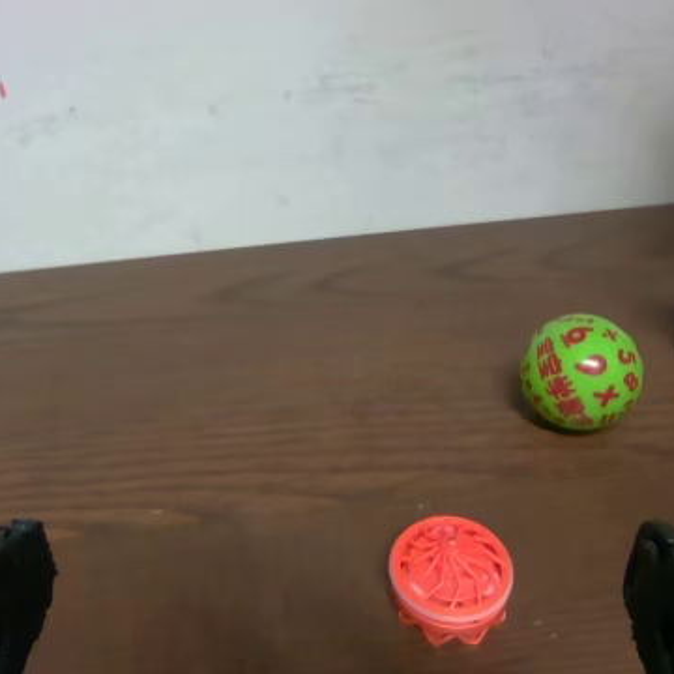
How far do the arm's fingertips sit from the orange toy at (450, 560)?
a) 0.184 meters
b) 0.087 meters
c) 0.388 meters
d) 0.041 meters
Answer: a
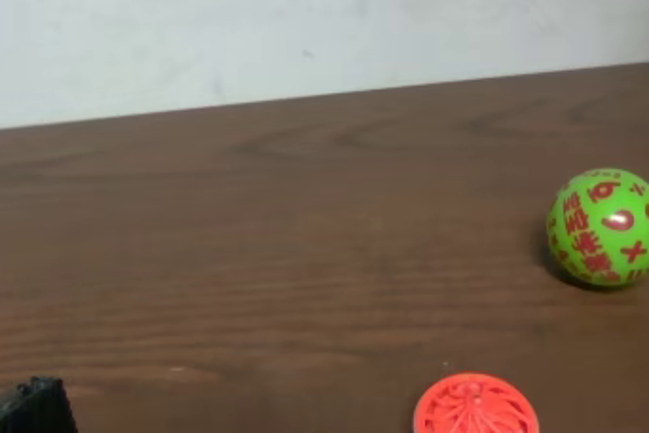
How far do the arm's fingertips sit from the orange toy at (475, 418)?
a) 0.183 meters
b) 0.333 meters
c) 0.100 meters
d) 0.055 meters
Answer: a
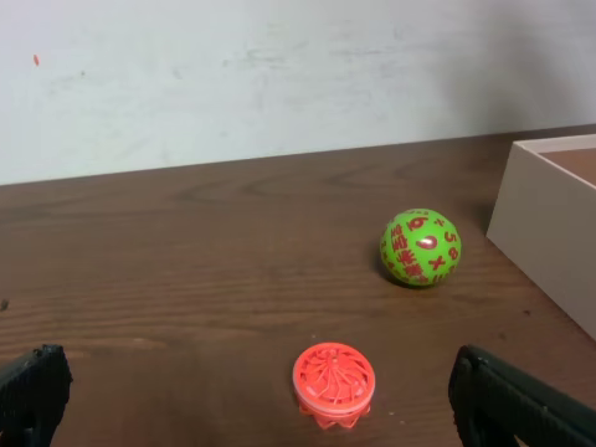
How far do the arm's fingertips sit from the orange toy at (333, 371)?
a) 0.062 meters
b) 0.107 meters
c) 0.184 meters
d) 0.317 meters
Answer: c
